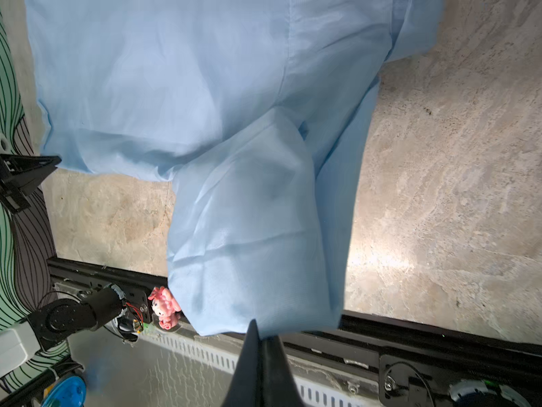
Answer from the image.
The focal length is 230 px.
1. Depth reading at the surface at column 223, row 328 (inches)? A rough figure will do.
4 inches.
2. Range to the surface at column 451, row 223 (inches)? A rough figure will do.
9 inches.
3. Can you tell how far the surface at column 56, row 236 is from the camera (inches)? A rough figure will do.
22 inches.
4. If I drew a straight line from the surface at column 336, row 17 to the surface at column 223, row 328, how long would it be (inches)? A rough figure will do.
11 inches.
5. What's the depth of the surface at column 336, row 17 in this frame (inches)? A rough figure will do.
9 inches.
6. The surface at column 451, row 223 to the surface at column 225, row 52, how far (inches)? A rough figure will do.
12 inches.
7. Give me the direct distance from the surface at column 56, row 236 to the surface at column 142, row 349. (in inches) A rough figure will do.
14 inches.
